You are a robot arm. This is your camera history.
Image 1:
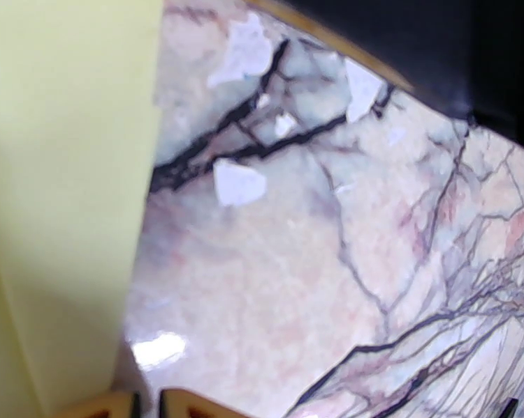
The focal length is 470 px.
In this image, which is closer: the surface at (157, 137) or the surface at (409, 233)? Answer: the surface at (157, 137)
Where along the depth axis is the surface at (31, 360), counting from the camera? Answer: 3.0 inches
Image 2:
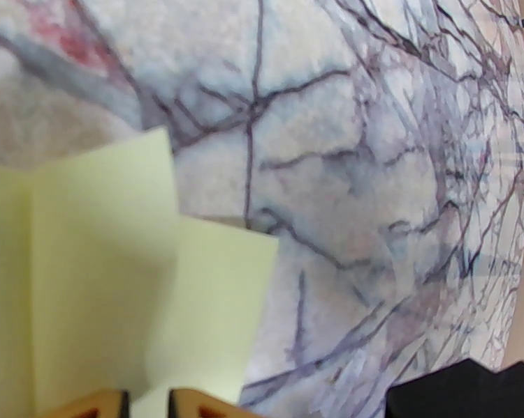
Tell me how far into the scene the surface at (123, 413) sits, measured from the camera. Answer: 3.1 inches
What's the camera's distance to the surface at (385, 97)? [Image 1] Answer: 5.7 inches
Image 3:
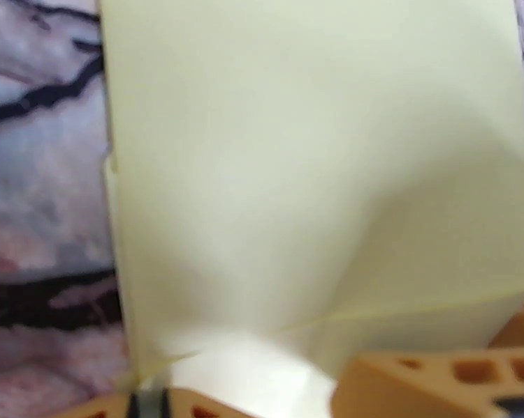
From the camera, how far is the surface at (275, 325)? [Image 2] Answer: 5.1 inches
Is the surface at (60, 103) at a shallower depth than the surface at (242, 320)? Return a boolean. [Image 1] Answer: true
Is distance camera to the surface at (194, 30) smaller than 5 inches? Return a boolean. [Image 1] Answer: true
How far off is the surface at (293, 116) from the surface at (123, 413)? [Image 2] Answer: 3.4 inches
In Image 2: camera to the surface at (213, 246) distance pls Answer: 4.3 inches
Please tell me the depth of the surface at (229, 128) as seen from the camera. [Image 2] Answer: 4.3 inches
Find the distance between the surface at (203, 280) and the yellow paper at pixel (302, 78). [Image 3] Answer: 1.8 inches
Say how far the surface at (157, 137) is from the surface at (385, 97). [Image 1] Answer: 3.4 inches
